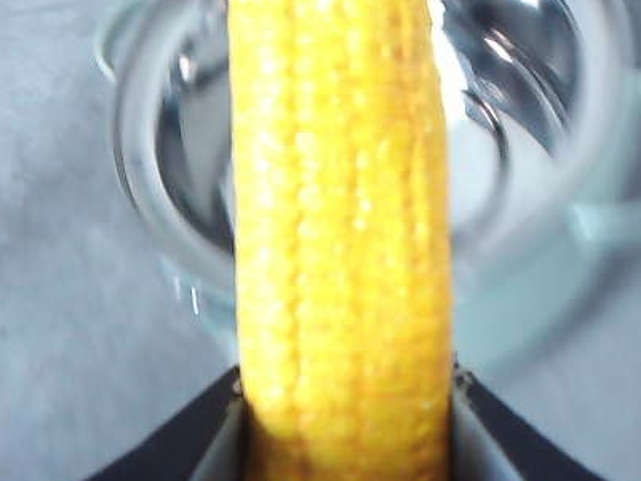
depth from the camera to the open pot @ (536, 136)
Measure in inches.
15.8 inches
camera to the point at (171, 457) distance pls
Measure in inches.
3.8 inches
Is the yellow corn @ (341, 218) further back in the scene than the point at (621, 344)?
no
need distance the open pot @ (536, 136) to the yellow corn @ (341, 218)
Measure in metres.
0.325 metres
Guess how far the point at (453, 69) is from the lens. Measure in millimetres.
426 millimetres
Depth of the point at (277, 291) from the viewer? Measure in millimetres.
107 millimetres
